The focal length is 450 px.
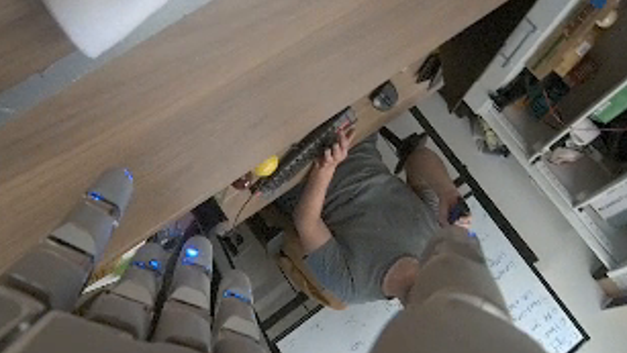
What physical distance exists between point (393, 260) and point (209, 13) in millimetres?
1230

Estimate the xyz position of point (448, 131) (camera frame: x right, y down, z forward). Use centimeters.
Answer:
(74.5, -21.4, 267.5)

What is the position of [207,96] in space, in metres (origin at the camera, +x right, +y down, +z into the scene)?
(-0.096, -0.063, 0.405)

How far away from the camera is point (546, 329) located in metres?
2.19

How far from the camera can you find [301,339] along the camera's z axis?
6.183 ft

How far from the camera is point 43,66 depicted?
0.26 metres

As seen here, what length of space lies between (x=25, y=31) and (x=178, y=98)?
5.73 inches

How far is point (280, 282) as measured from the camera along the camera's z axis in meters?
1.97

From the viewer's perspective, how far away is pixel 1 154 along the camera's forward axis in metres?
0.28

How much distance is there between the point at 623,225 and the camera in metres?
2.35

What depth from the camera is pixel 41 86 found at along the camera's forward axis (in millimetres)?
268

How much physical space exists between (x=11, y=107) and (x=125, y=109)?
85 millimetres

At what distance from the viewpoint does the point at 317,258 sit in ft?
4.86

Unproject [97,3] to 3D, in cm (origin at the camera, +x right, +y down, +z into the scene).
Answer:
(-10.1, -7.3, 21.3)

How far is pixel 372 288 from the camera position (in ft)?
4.90

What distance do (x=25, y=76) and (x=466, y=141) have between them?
2.61 m

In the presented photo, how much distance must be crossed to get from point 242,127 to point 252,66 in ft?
0.31

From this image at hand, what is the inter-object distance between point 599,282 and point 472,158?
0.87 m
